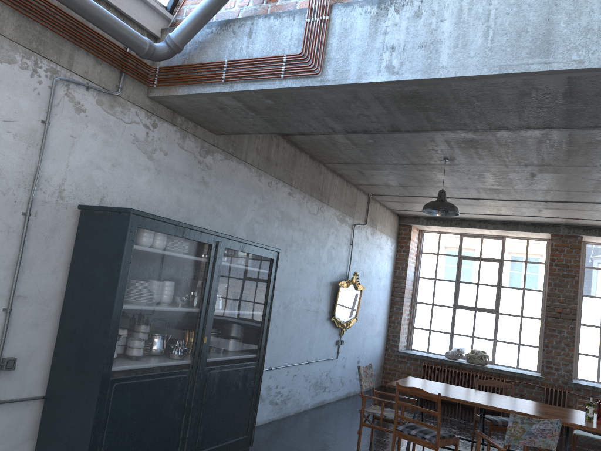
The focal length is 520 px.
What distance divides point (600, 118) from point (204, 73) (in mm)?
3192

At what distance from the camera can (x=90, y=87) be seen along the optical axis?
421 centimetres

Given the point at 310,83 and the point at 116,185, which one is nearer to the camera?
the point at 310,83

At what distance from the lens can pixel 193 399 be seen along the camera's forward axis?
4.75 metres

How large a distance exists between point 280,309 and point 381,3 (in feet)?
14.9

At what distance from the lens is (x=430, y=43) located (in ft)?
12.0

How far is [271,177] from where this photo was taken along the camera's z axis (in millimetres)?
6878

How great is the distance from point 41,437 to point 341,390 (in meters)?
6.44

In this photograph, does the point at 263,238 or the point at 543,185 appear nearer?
the point at 263,238

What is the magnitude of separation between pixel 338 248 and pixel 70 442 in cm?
586

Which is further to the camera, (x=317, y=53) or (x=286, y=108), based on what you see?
(x=286, y=108)

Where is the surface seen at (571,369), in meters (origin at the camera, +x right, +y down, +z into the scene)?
(5.28, 2.81, 10.14)

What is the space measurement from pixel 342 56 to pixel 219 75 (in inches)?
43.9

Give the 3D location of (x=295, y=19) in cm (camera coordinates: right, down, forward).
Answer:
(-4, -166, 420)

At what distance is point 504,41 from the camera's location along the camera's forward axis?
3.42 meters

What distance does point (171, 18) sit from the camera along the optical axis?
4.90 metres

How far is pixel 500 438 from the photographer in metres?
8.15

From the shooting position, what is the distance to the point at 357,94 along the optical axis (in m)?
4.06

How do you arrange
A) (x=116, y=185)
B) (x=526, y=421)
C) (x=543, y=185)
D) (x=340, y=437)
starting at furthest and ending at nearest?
(x=543, y=185)
(x=340, y=437)
(x=526, y=421)
(x=116, y=185)

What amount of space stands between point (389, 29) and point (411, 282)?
9170 millimetres

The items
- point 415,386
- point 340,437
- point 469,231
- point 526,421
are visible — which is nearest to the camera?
point 526,421

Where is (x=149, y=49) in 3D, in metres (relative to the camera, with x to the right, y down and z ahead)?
(-1.27, -1.47, 4.37)

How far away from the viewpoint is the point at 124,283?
3927 mm
